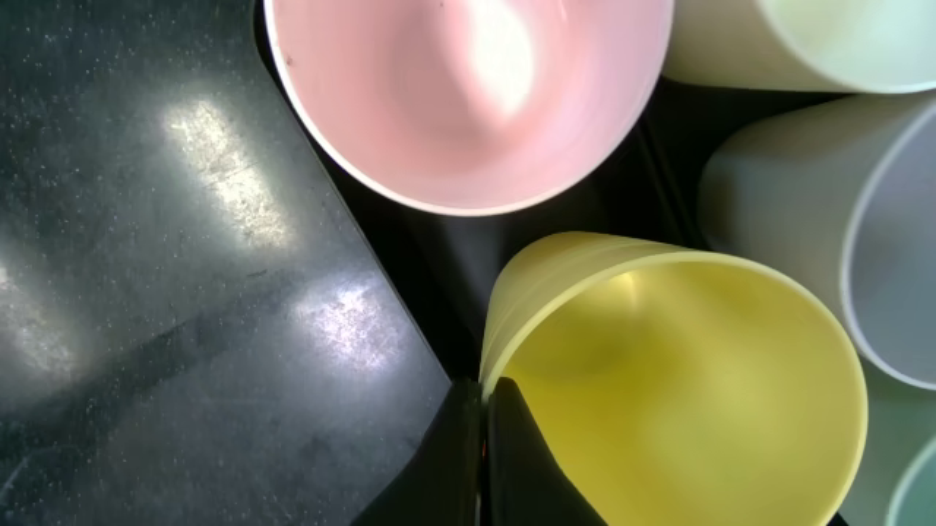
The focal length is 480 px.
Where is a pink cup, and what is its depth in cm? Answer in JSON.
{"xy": [470, 100], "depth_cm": 16.4}
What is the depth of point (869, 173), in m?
0.099
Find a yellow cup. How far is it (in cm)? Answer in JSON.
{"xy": [677, 358], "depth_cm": 14.3}
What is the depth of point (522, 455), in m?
0.071
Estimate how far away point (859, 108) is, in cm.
11.3
